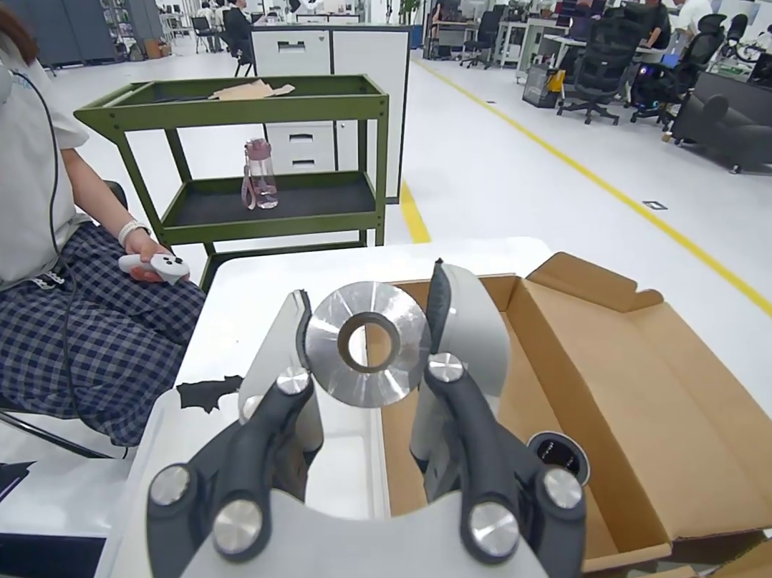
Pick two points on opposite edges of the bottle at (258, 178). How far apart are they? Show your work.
Real size ≈ 21.1 cm
Edge pixels: (257, 139), (259, 207)
Size in the image = √((259 - 257)² + (207 - 139)²) = 68 px
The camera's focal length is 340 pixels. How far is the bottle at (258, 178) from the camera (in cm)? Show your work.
Distance = focal length · real size / size in the image = 340 · 21.1 / 68 = 105.5 cm
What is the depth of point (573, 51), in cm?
389.2
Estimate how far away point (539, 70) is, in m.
4.336
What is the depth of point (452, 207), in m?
2.061
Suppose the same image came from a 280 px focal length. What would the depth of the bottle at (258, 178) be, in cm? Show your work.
Distance = focal length · real size / size in the image = 280 · 21.1 / 68 = 86.9 cm
